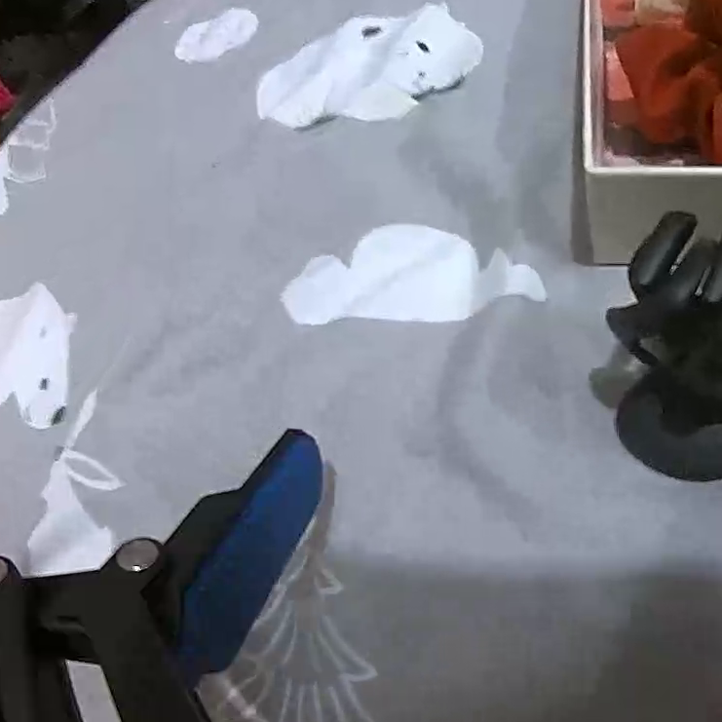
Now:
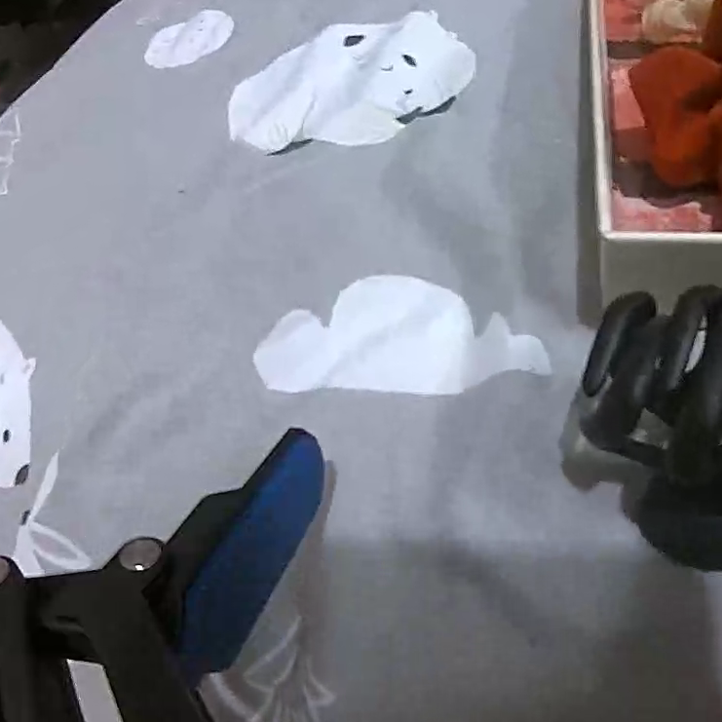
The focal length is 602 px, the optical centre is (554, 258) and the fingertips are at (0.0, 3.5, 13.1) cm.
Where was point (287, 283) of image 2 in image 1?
[312, 234]
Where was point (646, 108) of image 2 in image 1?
[632, 78]
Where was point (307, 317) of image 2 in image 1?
[331, 260]
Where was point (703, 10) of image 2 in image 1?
out of view
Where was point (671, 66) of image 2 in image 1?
[653, 39]
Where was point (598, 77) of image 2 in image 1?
[589, 50]
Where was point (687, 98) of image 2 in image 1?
[665, 64]
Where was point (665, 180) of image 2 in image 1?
[650, 139]
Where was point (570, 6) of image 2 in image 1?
out of view
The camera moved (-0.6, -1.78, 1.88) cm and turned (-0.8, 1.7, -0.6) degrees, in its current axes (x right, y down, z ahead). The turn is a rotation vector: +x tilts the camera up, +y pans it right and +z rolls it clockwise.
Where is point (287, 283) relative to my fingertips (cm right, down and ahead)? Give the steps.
Match in image 1: (312, 234)
Lens distortion: significant, but it mostly cancels in the depth
Corrected for the turn = (312, 234) rotated by (0.8, -1.7, 0.6) degrees = (291, 223)
Shift in y = 223 − 283 = -60 px
Pixels from centre = 223 − 258 = -35 px
Depth = (focal length × move down − pixels from centre × move ahead) ÷ shift = (602 × (-1.78) − (-35) × 1.88) ÷ (-60) = (-1071.56 − (-65.8)) ÷ (-60) = -1005.76 ÷ (-60) = 16.8 cm
Right of the camera ≈ -8.0 cm
Down from the camera ≈ 0.7 cm
From the fingertips = (right, down, depth) − fingertips = (-8.0, 0.7, 16.8) − (0.0, 3.5, 13.1) = (-8.0, -2.8, 3.7) cm
Between the fingers? no
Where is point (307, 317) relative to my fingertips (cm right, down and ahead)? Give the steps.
Match in image 1: (331, 260)
Lens distortion: significant, but it mostly cancels in the depth
Corrected for the turn = (331, 260) rotated by (0.8, -1.7, 0.6) degrees = (310, 249)
Shift in y = 249 − 317 = -68 px
Pixels from centre = 249 − 258 = -9 px
Depth = (focal length × move down − pixels from centre × move ahead) ÷ shift = (602 × (-1.78) − (-9) × 1.88) ÷ (-68) = (-1071.56 − (-16.92)) ÷ (-68) = -1054.64 ÷ (-68) = 15.5 cm
Right of the camera ≈ -6.7 cm
Down from the camera ≈ 1.6 cm
From the fingertips = (right, down, depth) − fingertips = (-6.7, 1.6, 15.5) − (0.0, 3.5, 13.1) = (-6.7, -1.9, 2.4) cm
Between the fingers? no
